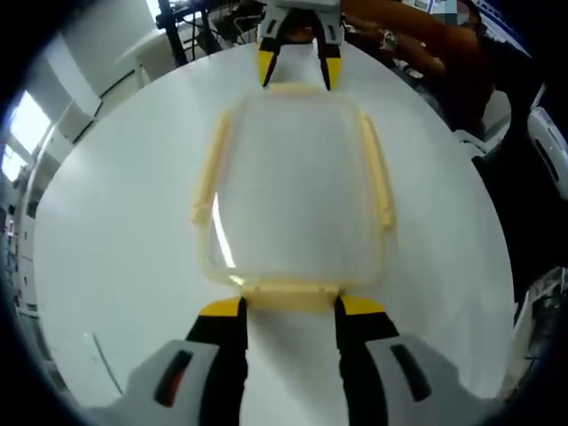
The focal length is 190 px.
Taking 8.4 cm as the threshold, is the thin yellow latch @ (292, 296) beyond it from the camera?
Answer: yes
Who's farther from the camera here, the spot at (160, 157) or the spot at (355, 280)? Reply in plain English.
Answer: Between the spot at (160, 157) and the spot at (355, 280), the one lying at greater depth is the spot at (160, 157).
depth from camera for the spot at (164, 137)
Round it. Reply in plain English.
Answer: The distance between the lens and the spot at (164, 137) is 18 cm.
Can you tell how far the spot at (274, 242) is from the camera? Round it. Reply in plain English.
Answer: Along the camera's viewing axis, the spot at (274, 242) is 14 cm out.
